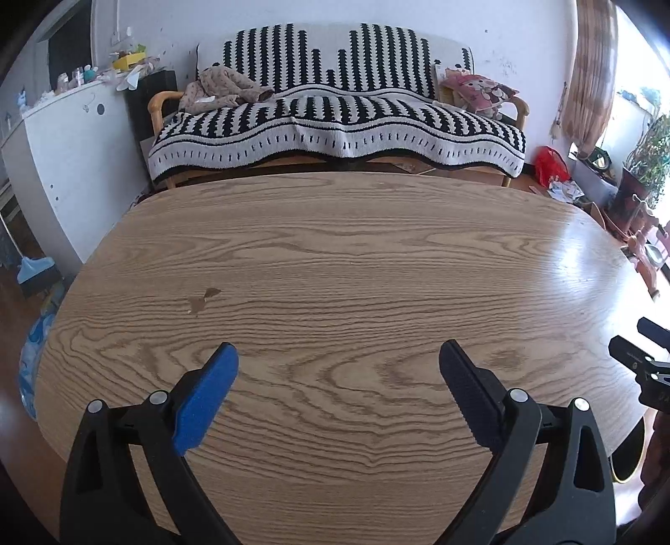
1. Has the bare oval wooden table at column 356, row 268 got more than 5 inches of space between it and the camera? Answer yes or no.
Yes.
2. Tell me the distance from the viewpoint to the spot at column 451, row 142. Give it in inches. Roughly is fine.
33 inches.
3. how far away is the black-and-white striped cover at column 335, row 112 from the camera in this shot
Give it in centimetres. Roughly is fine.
80 centimetres.
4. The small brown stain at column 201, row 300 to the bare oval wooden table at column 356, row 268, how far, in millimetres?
179 millimetres.
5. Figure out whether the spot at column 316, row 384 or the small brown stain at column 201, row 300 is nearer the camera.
The spot at column 316, row 384.
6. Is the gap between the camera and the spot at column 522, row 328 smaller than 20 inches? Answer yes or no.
Yes.
